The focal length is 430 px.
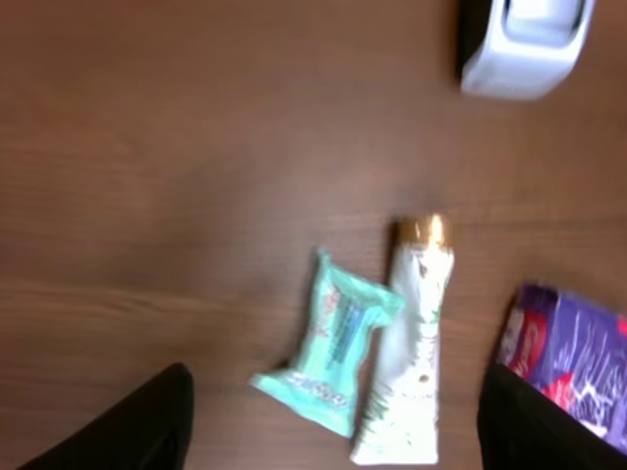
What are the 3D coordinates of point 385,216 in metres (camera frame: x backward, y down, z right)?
(-0.389, -0.017, 0.067)

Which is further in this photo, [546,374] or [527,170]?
[527,170]

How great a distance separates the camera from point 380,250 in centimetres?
38.7

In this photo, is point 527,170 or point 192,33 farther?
point 527,170

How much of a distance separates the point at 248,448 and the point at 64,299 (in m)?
0.196

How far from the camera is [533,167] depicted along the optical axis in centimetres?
41.3

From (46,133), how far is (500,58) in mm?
385

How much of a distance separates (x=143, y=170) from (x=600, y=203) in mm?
443

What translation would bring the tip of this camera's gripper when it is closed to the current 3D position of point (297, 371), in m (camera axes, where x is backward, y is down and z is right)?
(-0.241, 0.074, -0.016)

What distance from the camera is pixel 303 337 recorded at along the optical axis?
1.223 feet

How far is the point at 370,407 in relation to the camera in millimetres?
355

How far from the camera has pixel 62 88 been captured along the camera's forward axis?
361mm

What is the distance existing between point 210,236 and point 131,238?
6.5 centimetres

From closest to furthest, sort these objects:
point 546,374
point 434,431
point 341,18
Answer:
point 546,374 < point 434,431 < point 341,18

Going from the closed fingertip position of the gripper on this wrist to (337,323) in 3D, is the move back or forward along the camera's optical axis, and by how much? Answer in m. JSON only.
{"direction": "forward", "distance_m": 0.247}

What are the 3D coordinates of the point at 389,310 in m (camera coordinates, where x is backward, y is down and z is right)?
(-0.349, 0.062, 0.064)

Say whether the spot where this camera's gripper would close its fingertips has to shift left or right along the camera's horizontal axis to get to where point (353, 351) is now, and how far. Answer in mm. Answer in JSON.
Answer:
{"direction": "right", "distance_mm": 30}

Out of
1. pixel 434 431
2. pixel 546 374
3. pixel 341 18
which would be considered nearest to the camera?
pixel 546 374

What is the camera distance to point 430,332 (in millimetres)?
348

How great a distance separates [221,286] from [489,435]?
30.5 cm

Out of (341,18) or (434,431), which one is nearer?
(434,431)

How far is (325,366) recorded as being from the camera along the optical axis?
336 mm

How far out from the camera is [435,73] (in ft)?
1.331

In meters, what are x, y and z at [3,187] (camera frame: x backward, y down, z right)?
(-0.350, -0.039, -0.251)

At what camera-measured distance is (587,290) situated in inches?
16.19

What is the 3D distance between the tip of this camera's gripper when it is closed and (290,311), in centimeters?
28.0

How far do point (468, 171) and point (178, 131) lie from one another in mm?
270
